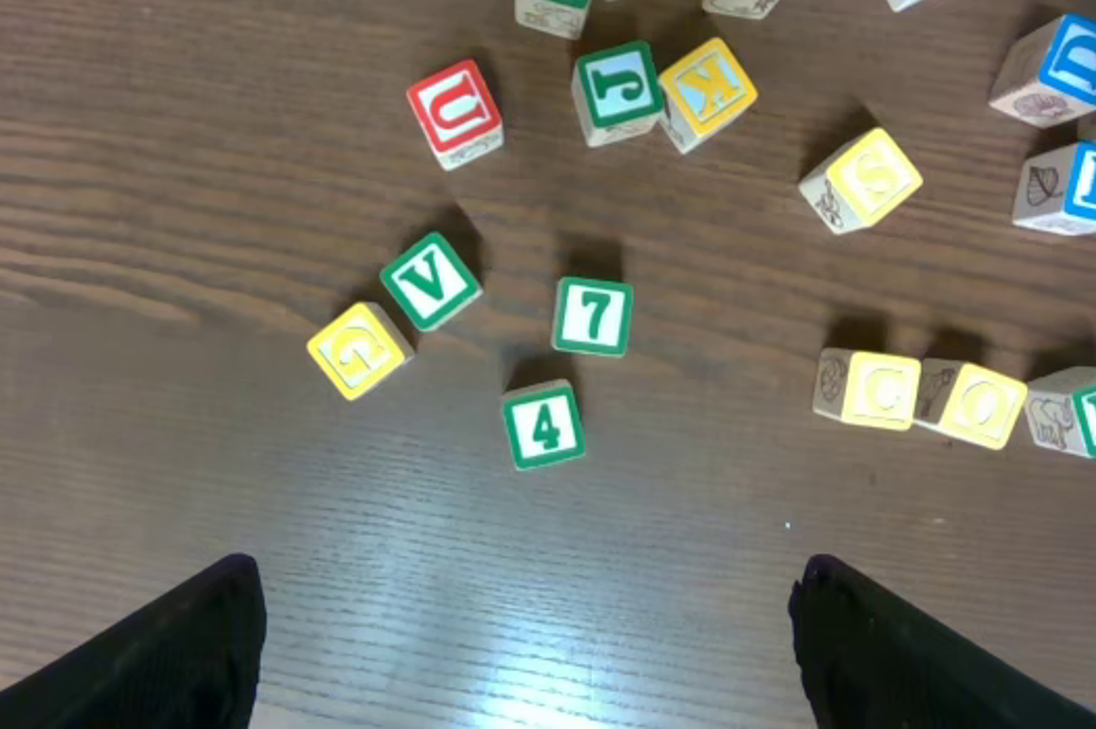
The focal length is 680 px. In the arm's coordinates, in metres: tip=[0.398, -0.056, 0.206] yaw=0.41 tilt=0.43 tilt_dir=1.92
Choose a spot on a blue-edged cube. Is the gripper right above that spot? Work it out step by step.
Blue-edged cube: at (1082, 184)
Spot straight below the gripper: (509, 425)
Offset right in the picture ~ 0.234 m
Offset up in the picture ~ 0.101 m
Picture right, in the arm's axes = (cos(yaw), sin(yaw)) = (cos(0.41), sin(0.41)) = (0.917, 0.399)
Picture up, in the arm's axes = (-sin(yaw), cos(yaw)) = (-0.399, 0.917)
Move = offset right * picture right + offset up * picture up = 0.234 * (0.917, 0.399) + 0.101 * (-0.399, 0.917) = (0.174, 0.186) m
New position = tip + move = (0.398, -0.056) + (0.174, 0.186) = (0.572, 0.130) m
Length of the move = sqrt(0.174**2 + 0.186**2) = 0.255 m
Lined up (within 0.02 m)? 0.255 >= 0.02, so no
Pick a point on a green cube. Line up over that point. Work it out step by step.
Green cube: at (594, 303)
Spot straight below the gripper: (509, 425)
Offset right in the picture ~ 0.034 m
Offset up in the picture ~ 0.051 m
Picture right, in the arm's axes = (cos(yaw), sin(yaw)) = (cos(0.41), sin(0.41)) = (0.917, 0.399)
Picture up, in the arm's axes = (-sin(yaw), cos(yaw)) = (-0.399, 0.917)
Move = offset right * picture right + offset up * picture up = 0.034 * (0.917, 0.399) + 0.051 * (-0.399, 0.917) = (0.011, 0.060) m
New position = tip + move = (0.398, -0.056) + (0.011, 0.060) = (0.409, 0.004) m
Length of the move = sqrt(0.011**2 + 0.060**2) = 0.061 m
Lined up already (within 0.02 m)? 0.061 >= 0.02, so no
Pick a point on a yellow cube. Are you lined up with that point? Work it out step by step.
Yellow cube: at (359, 350)
Spot straight below the gripper: (509, 425)
Offset right in the picture ~ -0.061 m
Offset up in the picture ~ 0.030 m
Picture right, in the arm's axes = (cos(yaw), sin(yaw)) = (cos(0.41), sin(0.41)) = (0.917, 0.399)
Picture up, in the arm's axes = (-sin(yaw), cos(yaw)) = (-0.399, 0.917)
Move = offset right * picture right + offset up * picture up = -0.061 * (0.917, 0.399) + 0.030 * (-0.399, 0.917) = (-0.068, 0.003) m
New position = tip + move = (0.398, -0.056) + (-0.068, 0.003) = (0.330, -0.053) m
Length of the move = sqrt((-0.068)**2 + 0.003**2) = 0.068 m
Lined up (within 0.02 m)? 0.068 >= 0.02, so no
